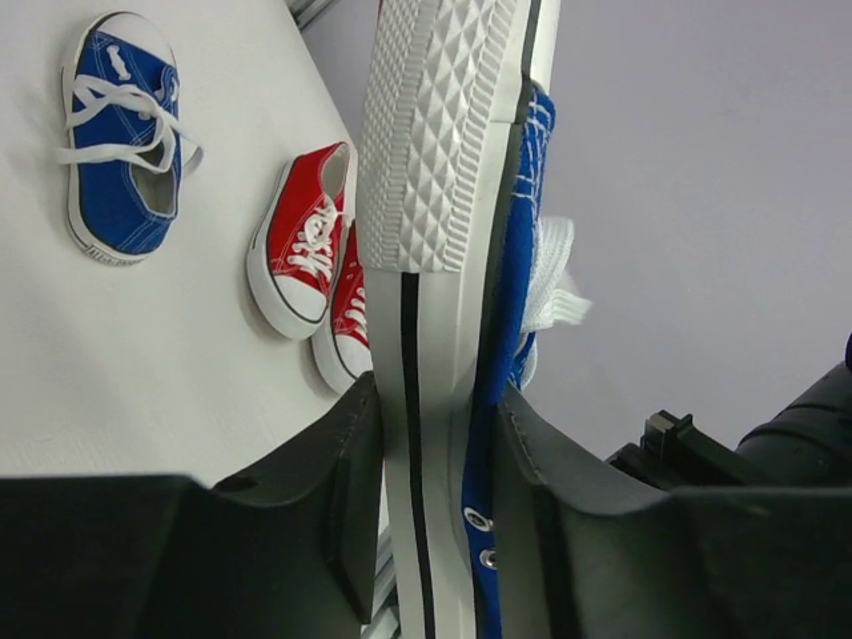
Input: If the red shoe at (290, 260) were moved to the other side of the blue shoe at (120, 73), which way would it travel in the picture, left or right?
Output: Left.
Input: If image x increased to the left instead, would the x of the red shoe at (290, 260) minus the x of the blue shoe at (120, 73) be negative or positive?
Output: Negative.
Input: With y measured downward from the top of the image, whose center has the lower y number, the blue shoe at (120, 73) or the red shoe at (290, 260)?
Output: The blue shoe.
